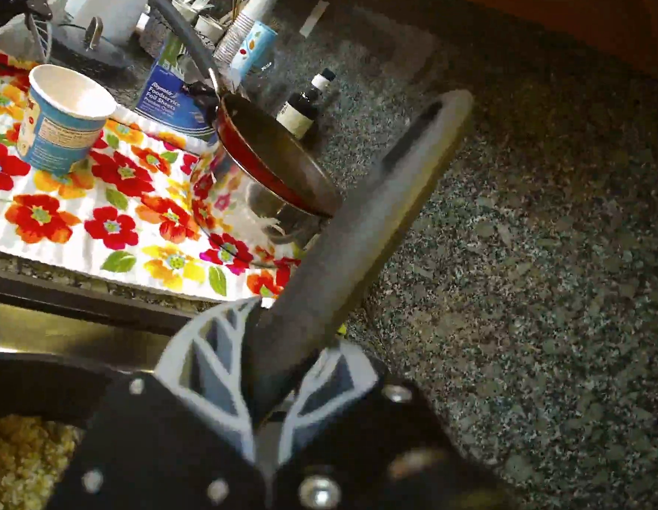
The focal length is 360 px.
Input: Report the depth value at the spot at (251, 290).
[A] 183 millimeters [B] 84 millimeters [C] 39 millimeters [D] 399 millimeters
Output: [D]
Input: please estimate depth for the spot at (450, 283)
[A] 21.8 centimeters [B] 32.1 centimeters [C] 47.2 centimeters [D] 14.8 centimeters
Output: [C]
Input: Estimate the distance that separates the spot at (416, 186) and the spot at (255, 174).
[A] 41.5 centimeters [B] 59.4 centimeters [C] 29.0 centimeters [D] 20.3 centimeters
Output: [C]
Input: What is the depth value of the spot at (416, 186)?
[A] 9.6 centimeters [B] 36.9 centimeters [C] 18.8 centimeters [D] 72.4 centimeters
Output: [A]
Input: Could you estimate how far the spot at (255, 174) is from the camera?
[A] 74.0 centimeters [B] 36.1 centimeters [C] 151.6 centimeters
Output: [B]
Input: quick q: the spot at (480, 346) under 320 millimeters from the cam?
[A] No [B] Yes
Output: [A]
